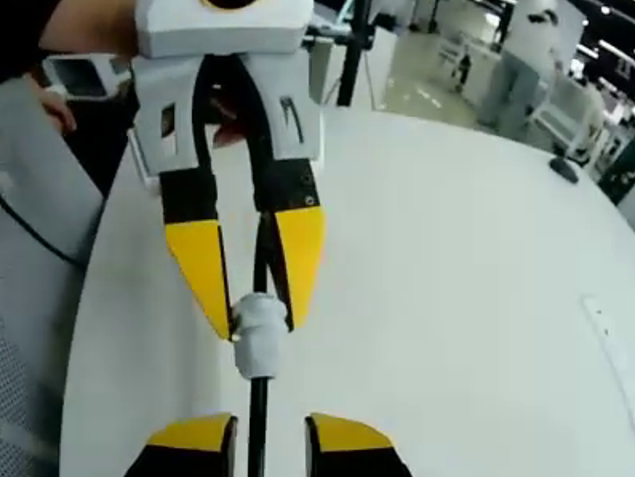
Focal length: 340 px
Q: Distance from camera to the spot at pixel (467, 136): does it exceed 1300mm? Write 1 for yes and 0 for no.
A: 0
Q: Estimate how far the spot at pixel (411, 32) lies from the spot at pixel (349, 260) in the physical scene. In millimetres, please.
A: 5932
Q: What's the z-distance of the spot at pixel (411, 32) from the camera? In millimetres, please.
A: 4828
